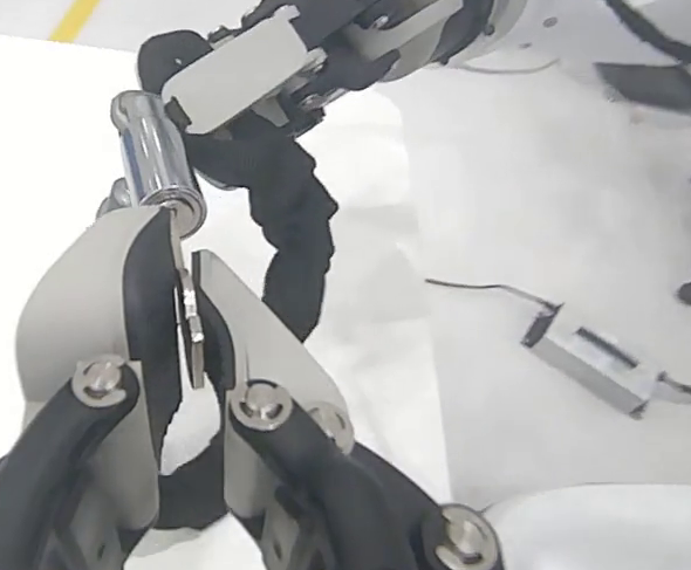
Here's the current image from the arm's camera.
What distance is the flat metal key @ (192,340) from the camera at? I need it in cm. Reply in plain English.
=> The camera sees the flat metal key @ (192,340) at a depth of 11.1 centimeters.
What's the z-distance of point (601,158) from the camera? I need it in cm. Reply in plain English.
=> The estimated depth of point (601,158) from the camera is 188.6 centimeters.
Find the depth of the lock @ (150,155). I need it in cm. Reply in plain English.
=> The z-distance from the camera to the lock @ (150,155) is 14.4 centimeters.
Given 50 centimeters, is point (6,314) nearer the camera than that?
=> Yep.
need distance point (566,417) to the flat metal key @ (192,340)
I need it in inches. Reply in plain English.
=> In the real scene, point (566,417) and the flat metal key @ (192,340) are separated by 51.1 inches, point to point.
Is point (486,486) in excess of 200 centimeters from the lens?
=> Nope.
